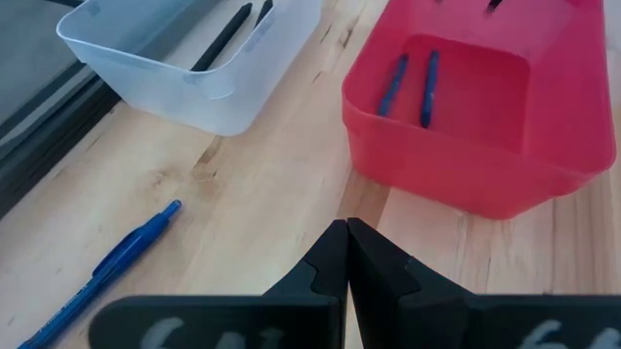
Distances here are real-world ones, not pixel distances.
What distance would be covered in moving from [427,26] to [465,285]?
223 millimetres

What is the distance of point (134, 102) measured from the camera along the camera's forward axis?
0.243m

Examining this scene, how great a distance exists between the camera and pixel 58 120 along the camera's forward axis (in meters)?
0.227

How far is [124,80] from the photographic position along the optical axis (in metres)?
0.215

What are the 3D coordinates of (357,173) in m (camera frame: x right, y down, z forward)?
(0.032, -0.001, 0.214)

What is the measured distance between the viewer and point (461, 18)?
270 millimetres

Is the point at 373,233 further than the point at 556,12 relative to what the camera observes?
No

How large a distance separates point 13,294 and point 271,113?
0.190 meters

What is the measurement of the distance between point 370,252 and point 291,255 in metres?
0.115

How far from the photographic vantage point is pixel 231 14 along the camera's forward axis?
31.2 centimetres

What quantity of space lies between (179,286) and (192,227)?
0.036 metres

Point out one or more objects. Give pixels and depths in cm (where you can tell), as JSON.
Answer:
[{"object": "red bin", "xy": [460, 174], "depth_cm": 16.7}, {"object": "blue pen", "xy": [114, 262], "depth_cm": 18.1}, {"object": "clear bin", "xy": [194, 65]}]

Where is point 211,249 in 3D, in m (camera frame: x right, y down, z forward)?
(-0.059, 0.045, 0.190)

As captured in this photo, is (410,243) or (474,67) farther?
(474,67)

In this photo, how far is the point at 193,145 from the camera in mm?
232

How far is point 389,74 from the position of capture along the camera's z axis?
0.258m

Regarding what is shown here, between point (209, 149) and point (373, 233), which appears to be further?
point (209, 149)

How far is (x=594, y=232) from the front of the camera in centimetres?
18.7
